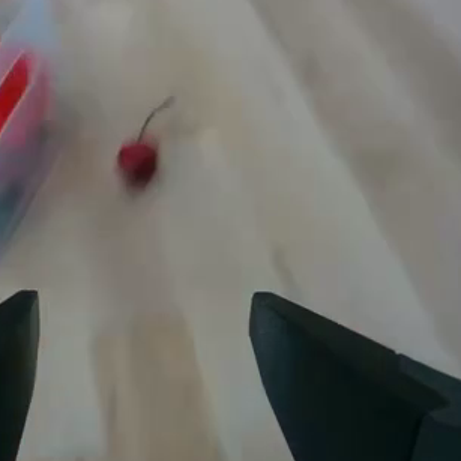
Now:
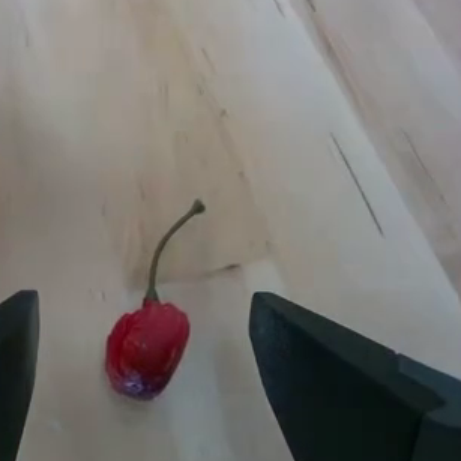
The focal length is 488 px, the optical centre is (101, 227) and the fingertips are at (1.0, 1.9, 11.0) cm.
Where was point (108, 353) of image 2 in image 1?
[117, 164]
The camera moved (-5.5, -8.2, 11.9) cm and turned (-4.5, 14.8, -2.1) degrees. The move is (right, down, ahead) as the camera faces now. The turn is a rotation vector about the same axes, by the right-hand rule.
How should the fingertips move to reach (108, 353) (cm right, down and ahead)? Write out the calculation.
Match in image 1: (117, 164)
Lens distortion: small
Without the rotation = (117, 164) rotated by (4.5, -14.8, 2.1) degrees = (-9, 121)
Disparity in y = 121 − 353 = -232 px
Pixels from centre = 121 − 227 = -106 px
Depth = (focal length × move down − pixels from centre × move ahead) ÷ disparity = (488 × (-8.2) − (-106) × 11.9) ÷ (-232) = (-4001.6 − (-1261.4)) ÷ (-232) = -2740.2 ÷ (-232) = 11.8 cm
Right of the camera = (x − centre x) × depth ÷ focal length = (108 − 101) × 11.8 ÷ 488 = 0.2 cm
Down from the camera = (y − centre y) × depth ÷ focal length = (353 − 227) × 11.8 ÷ 488 = 3.0 cm
From the fingertips = (right, down, depth) − fingertips = (0.2, 3.0, 11.8) − (1.0, 1.9, 11.0) = (-0.8, 1.1, 0.8) cm
Would closing now pinch that exact spot? maybe
